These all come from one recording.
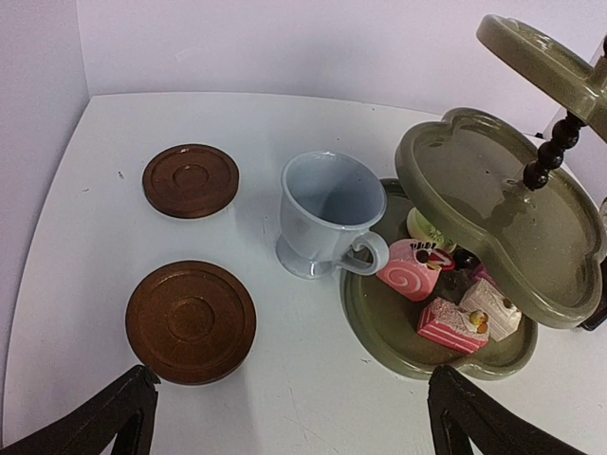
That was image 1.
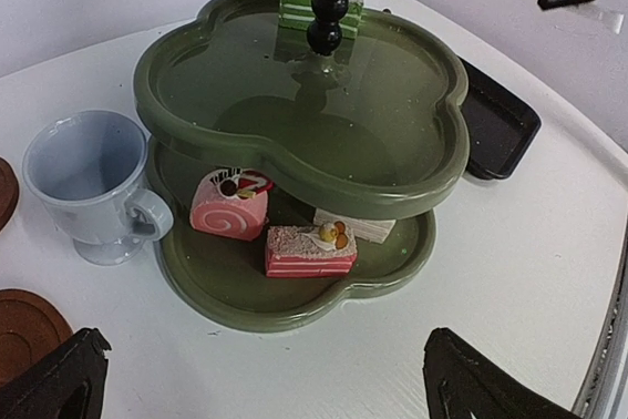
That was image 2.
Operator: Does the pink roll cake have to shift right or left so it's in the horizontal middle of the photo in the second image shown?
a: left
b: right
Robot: b: right
